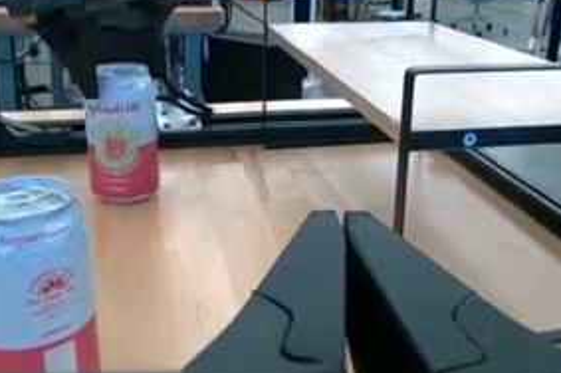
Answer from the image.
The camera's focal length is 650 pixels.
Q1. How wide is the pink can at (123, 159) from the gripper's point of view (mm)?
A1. 60 millimetres

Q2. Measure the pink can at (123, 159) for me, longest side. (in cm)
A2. 12.6 centimetres

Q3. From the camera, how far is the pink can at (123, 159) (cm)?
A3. 57.7 centimetres

